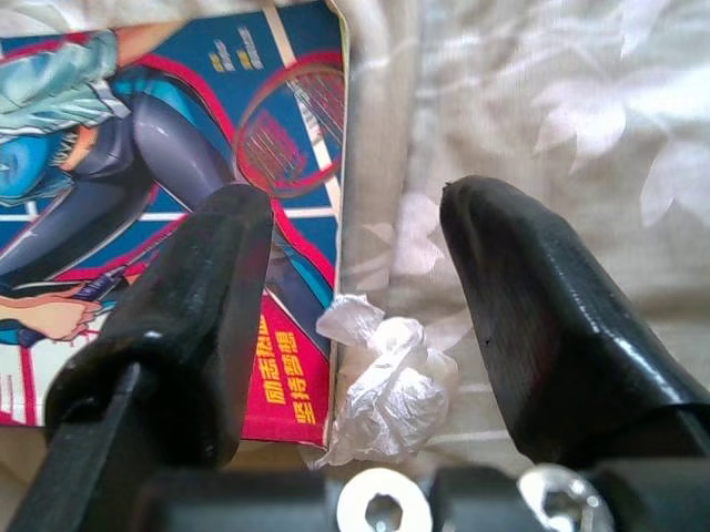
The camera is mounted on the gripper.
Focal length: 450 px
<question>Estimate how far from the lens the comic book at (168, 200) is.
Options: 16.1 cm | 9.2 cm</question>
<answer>16.1 cm</answer>
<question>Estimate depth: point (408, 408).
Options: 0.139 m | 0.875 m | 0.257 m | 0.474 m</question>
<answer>0.139 m</answer>
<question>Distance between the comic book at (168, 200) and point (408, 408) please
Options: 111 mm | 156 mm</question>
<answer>111 mm</answer>
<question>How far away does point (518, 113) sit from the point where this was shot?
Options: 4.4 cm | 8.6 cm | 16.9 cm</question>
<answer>16.9 cm</answer>
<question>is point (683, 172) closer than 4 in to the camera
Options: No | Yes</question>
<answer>No</answer>
